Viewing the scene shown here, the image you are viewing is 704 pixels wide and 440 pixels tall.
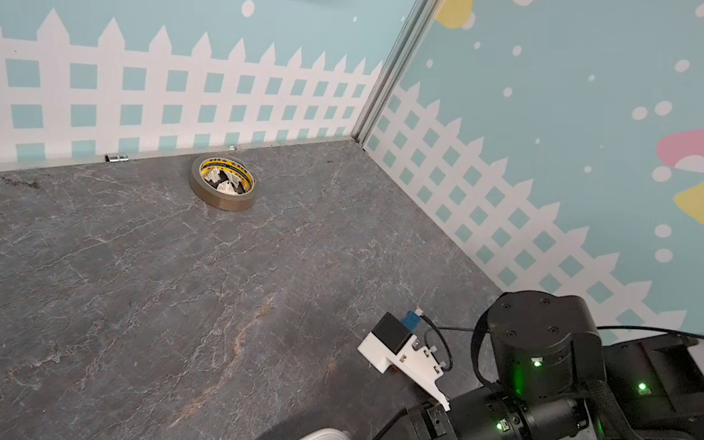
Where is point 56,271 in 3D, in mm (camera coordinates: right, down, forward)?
(-301, 49, 359)

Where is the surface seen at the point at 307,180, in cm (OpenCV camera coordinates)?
(-8.2, -6.5, 69.4)

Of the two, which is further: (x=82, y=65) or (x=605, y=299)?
(x=605, y=299)

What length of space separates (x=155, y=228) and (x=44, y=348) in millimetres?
179

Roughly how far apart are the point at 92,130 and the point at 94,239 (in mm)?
175

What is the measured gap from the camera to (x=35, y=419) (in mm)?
268

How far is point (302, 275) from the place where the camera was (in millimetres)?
520

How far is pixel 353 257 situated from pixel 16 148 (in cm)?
46.4

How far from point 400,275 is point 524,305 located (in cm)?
32.9

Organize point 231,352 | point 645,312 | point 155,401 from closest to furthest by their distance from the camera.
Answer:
point 155,401
point 231,352
point 645,312

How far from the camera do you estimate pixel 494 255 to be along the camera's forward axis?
2.635 ft

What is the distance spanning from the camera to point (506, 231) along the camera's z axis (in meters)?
0.786

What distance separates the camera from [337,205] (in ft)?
2.244

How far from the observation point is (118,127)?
1.708ft

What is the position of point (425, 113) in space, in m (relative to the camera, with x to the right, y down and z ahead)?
(0.152, -0.210, 0.861)

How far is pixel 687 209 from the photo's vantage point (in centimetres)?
62.5

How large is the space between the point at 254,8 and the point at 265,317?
414 millimetres

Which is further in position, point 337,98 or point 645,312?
point 337,98

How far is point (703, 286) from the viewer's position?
622mm

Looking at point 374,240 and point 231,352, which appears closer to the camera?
point 231,352

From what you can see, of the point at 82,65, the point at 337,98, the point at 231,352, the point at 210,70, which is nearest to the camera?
the point at 231,352

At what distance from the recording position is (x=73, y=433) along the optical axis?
0.899ft

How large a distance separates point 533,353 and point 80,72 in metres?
0.545
